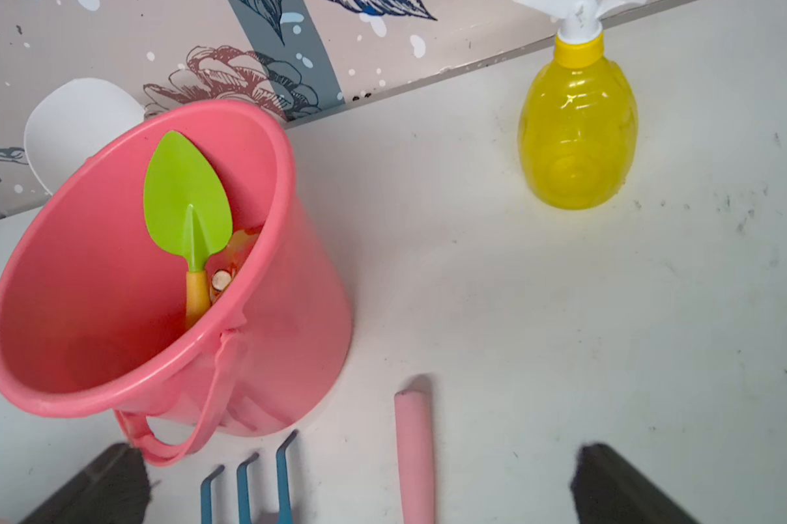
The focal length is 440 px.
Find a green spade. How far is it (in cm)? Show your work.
Location: (186, 198)
Edge pixels: (153, 240), (230, 209)
Size in pixels = sqrt((230 - 153)**2 + (240 - 209)**2) = 83 px
Actual size ~ 7.2 cm
Depth = focal length * actual size / size in pixels = 440 * 7.2 / 83 = 38.2 cm
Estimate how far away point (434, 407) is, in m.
0.33
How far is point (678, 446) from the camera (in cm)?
26.9
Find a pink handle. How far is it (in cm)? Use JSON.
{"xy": [412, 407], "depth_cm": 31.1}
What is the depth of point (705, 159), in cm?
36.6
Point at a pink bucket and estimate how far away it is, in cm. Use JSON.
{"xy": [86, 347], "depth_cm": 30.4}
